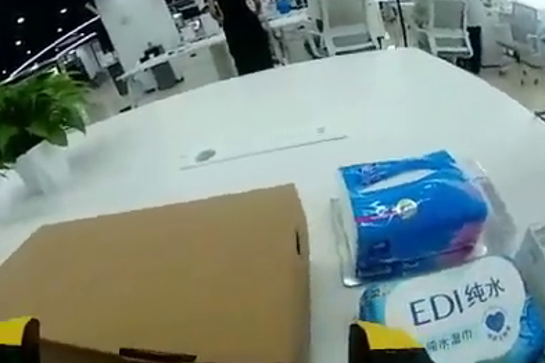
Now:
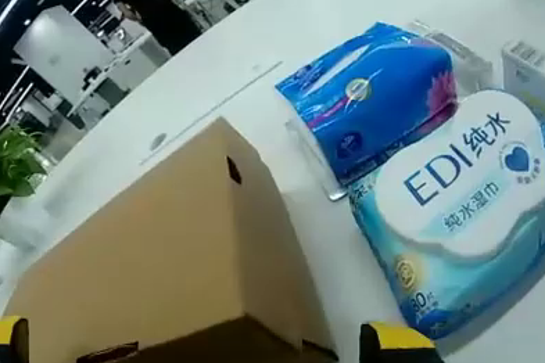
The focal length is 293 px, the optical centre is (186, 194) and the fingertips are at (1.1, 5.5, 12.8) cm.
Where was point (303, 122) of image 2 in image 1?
[351, 212]
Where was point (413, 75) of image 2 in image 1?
[452, 217]
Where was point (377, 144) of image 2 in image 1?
[399, 256]
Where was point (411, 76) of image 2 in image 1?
[449, 217]
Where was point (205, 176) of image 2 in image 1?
[270, 233]
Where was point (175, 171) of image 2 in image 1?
[238, 210]
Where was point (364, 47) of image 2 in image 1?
[424, 171]
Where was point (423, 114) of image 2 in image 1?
[444, 246]
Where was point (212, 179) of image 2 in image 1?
[277, 240]
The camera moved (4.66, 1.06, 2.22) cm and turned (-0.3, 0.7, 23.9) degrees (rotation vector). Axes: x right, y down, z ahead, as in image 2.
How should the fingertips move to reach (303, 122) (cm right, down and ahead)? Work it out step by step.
Same point in image 1: (351, 212)
Lens distortion: too large to triangulate
Depth by eye ≈ 19.7 cm
Right of the camera ≈ 8.5 cm
Down from the camera ≈ -5.2 cm
From the fingertips = (right, down, depth) - fingertips = (8.5, -5.2, 19.7) - (1.1, 5.5, 12.8) = (7.4, -10.7, 6.9) cm
If I closed now, would that point be between the fingertips? no
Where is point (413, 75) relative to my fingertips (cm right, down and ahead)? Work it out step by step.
Same point in image 1: (452, 217)
Lens distortion: too large to triangulate
Depth by eye ≈ 14.6 cm
Right of the camera ≈ 15.9 cm
Down from the camera ≈ -8.3 cm
From the fingertips = (right, down, depth) - fingertips = (15.9, -8.3, 14.6) - (1.1, 5.5, 12.8) = (14.8, -13.8, 1.8) cm
If I closed now, would that point be between the fingertips? no
